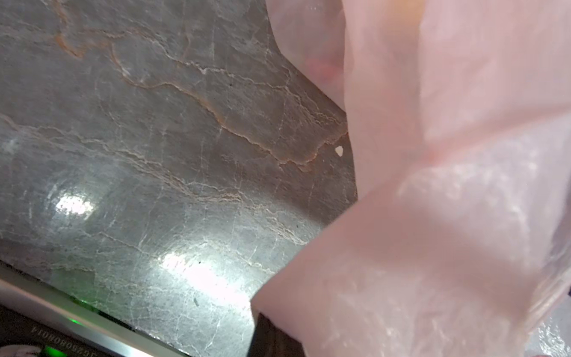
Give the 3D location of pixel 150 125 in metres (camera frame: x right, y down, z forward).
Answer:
(-0.074, -0.027, 0.154)

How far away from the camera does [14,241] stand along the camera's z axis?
142mm

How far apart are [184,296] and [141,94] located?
0.361 feet

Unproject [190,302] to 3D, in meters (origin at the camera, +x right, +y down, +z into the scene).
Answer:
(-0.057, 0.068, 0.175)

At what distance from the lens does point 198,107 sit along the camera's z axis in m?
0.160

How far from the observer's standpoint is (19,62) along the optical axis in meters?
0.131

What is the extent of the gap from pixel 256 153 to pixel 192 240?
61mm

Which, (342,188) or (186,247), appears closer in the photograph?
(186,247)

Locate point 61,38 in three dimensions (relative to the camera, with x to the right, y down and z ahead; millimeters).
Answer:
(-111, -65, 135)

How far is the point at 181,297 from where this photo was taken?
6.79 inches

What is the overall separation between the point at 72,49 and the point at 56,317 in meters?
0.130

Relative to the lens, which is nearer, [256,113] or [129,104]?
[129,104]

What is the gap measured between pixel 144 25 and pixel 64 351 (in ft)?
0.536

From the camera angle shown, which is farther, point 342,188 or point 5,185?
point 342,188

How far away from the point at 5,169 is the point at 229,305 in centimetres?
13.6

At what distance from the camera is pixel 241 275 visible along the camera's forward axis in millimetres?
182

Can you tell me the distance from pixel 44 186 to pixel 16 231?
24mm

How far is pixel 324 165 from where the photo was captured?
19.0cm

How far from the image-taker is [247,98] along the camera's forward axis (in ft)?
0.551

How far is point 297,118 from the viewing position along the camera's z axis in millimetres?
180

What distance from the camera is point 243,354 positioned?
0.190 meters
